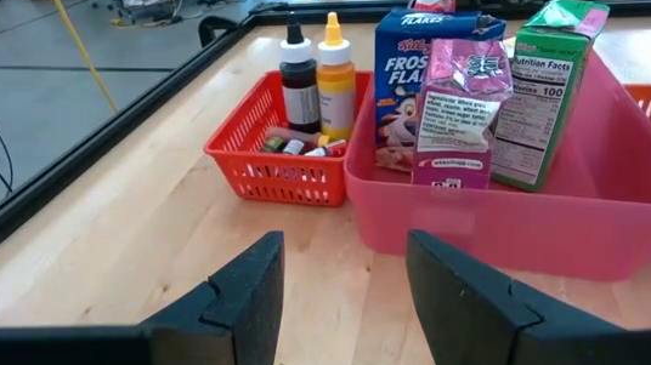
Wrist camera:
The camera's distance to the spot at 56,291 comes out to 26.7 cm.
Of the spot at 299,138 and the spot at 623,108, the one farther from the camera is the spot at 299,138.
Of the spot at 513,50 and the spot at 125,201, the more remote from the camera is the spot at 125,201.
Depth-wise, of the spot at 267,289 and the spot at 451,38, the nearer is the spot at 267,289.
